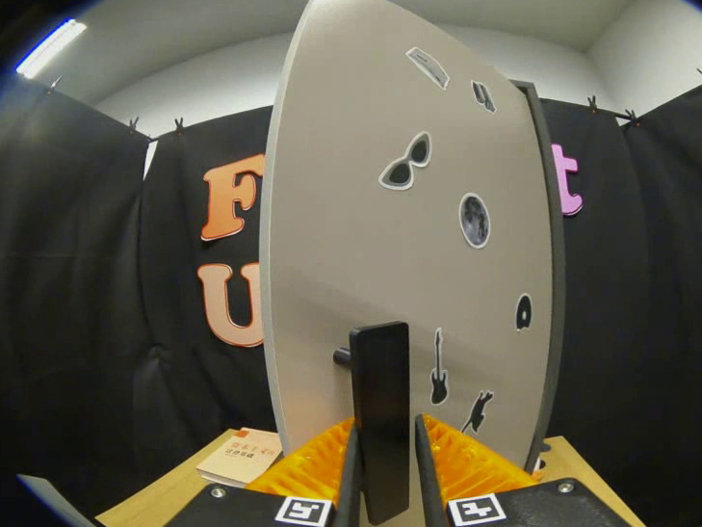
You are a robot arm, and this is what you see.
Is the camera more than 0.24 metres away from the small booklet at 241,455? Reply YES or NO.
YES
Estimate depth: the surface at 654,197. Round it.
roughly 72 centimetres
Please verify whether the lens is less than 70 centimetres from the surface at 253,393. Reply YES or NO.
NO
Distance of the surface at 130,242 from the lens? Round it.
roughly 99 centimetres
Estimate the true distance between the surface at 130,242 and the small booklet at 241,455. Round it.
roughly 93 centimetres
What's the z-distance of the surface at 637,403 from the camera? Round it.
roughly 68 centimetres
